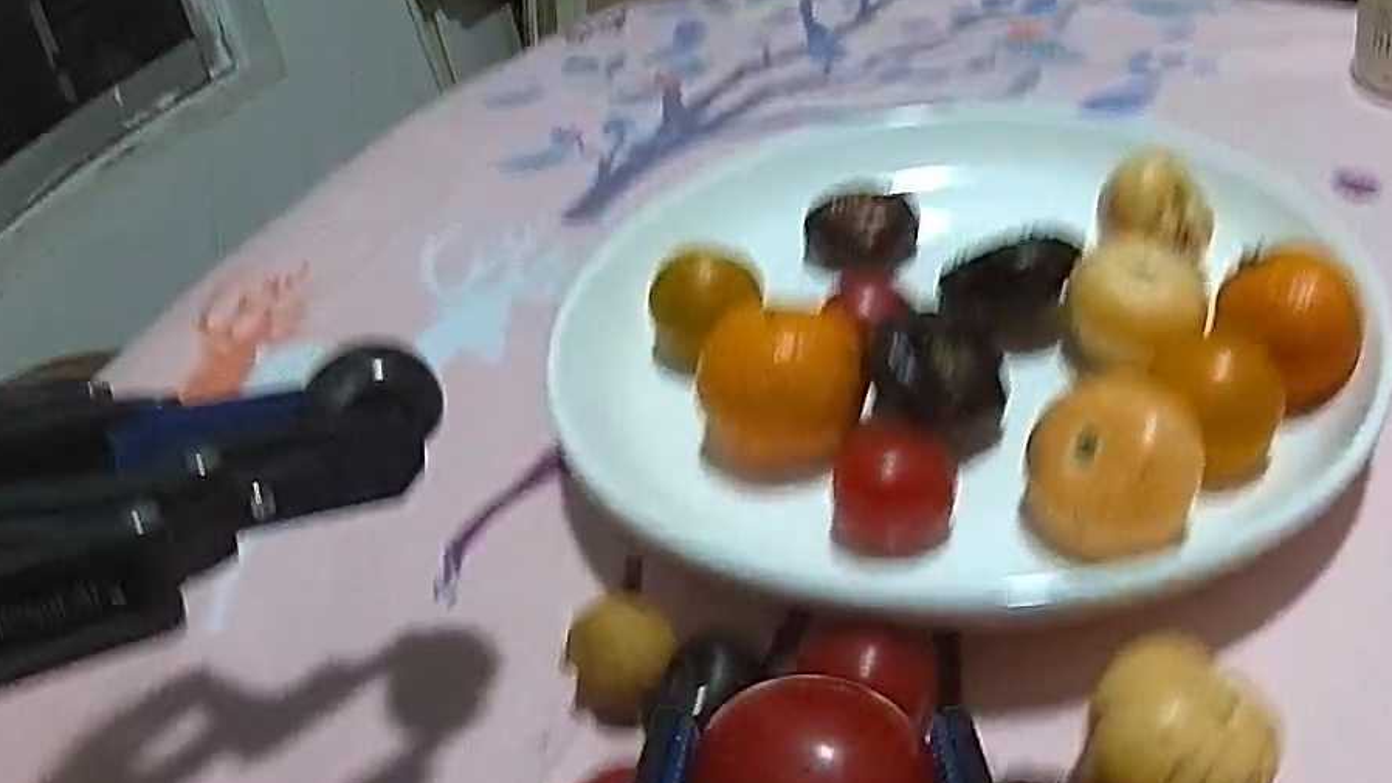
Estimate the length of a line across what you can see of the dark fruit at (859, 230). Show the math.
Real span ≈ 4.0 cm
Edges: (805, 230), (916, 230)
Span in pixels = 916 - 805 = 111 px
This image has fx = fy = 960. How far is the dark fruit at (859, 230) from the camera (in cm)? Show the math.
Distance from the camera = focal length · real span / span in pixels = 960 · 4.0 / 111 = 34.6 cm
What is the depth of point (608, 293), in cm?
31.5
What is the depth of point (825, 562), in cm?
24.2
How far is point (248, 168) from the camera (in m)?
1.229
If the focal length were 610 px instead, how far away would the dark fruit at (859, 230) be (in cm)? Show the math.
Distance from the camera = focal length · real span / span in pixels = 610 · 4.0 / 111 = 22.0 cm
